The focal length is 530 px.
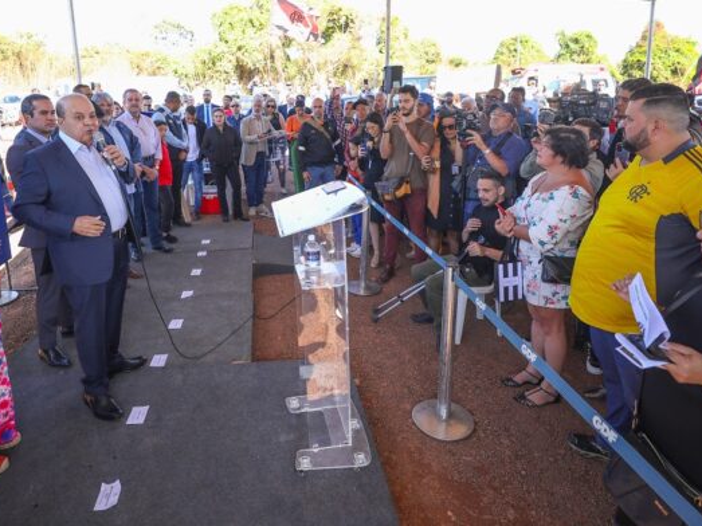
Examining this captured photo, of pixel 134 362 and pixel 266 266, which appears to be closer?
pixel 134 362

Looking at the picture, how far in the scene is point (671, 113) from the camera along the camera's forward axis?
2.33 metres

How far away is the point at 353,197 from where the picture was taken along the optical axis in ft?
8.08

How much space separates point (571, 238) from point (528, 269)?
0.34 m

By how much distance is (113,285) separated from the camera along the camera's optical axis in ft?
10.4

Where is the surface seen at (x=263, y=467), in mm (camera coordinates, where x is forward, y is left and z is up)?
(2616, 437, -1023)

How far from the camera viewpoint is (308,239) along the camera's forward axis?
2675 mm

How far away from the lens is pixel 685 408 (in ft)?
5.25

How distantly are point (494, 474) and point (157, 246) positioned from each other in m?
5.02

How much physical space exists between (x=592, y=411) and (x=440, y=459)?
1.36 metres

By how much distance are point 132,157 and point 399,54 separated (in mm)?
38286

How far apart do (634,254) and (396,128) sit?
3449 millimetres

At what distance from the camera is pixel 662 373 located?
5.46 feet

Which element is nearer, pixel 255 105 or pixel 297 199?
pixel 297 199

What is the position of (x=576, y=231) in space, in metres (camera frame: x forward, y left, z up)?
(3.03, -1.29, 0.18)

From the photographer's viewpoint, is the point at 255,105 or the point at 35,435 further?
the point at 255,105

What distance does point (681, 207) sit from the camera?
2.26m

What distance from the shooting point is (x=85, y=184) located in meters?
2.81

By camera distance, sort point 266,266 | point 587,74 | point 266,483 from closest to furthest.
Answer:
point 266,483 → point 266,266 → point 587,74

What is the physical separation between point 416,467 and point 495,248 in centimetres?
184

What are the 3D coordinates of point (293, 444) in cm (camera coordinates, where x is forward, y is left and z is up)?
(279, 31, -97)

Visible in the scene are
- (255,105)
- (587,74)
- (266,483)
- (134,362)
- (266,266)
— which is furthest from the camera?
(587,74)

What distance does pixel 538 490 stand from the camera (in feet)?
8.86
